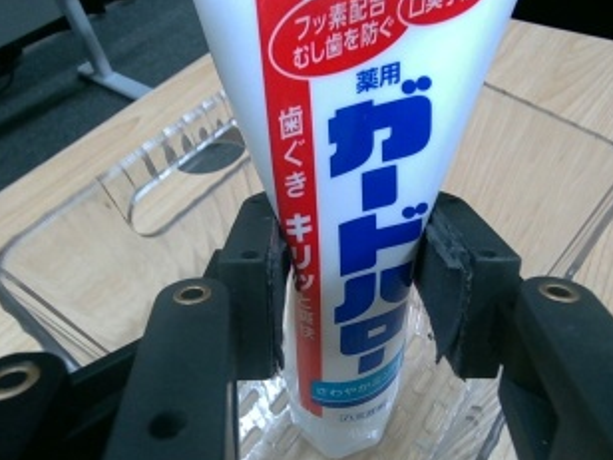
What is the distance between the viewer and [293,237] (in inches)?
3.43

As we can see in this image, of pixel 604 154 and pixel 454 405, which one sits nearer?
pixel 604 154

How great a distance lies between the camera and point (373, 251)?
88 millimetres

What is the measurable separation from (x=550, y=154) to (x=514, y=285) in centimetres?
5.5

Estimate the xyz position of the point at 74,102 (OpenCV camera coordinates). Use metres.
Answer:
(-0.757, -0.417, 1.432)

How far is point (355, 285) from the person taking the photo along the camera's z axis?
0.092 metres

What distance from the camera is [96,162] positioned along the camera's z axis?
0.922ft

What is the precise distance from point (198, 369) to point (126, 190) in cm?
5.5

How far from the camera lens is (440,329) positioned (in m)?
0.087

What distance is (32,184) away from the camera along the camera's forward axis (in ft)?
0.895

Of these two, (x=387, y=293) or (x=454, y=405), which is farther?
(x=454, y=405)

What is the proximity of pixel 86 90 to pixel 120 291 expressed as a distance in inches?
63.12

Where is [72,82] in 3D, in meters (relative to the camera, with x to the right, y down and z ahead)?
(-0.808, -0.511, 1.515)

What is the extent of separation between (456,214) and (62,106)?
1619 mm

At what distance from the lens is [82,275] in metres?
0.097

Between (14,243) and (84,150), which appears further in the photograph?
(84,150)

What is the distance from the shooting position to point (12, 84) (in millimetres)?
1536
